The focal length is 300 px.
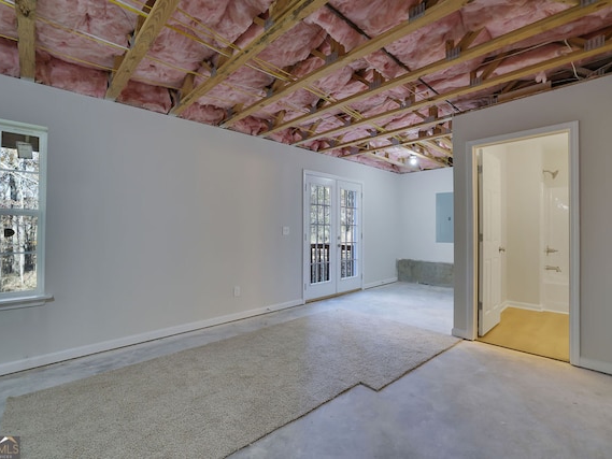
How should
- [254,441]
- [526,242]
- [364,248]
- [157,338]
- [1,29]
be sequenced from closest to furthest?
1. [254,441]
2. [1,29]
3. [157,338]
4. [526,242]
5. [364,248]

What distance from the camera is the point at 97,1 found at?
200cm

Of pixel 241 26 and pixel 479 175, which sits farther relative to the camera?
pixel 479 175

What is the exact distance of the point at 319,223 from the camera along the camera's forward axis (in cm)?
538

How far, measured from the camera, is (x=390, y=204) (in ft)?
23.3

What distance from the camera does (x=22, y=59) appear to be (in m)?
2.36

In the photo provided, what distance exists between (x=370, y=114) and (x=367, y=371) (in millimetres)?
3044

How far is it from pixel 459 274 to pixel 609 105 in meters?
2.02

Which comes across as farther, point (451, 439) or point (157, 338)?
point (157, 338)

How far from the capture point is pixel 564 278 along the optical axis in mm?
4799

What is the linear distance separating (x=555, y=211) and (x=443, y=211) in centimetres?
200

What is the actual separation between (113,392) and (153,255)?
151 cm

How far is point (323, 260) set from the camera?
5.44 metres

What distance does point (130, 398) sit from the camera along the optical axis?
2198 mm

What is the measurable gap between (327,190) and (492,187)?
8.44 ft

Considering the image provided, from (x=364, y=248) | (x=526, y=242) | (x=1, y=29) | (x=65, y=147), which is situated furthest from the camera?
(x=364, y=248)

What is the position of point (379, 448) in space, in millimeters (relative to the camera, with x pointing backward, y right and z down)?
(-1755, 421, 1275)

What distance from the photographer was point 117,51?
2.52 m

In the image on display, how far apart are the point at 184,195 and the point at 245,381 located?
89.6 inches

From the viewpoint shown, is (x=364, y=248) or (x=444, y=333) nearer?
(x=444, y=333)

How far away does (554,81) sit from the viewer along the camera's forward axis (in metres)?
3.02

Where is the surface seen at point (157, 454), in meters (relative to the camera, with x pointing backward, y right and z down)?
(-1.66, -0.84, 1.27)

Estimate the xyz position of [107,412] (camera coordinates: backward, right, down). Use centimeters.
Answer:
(-202, -138, 126)
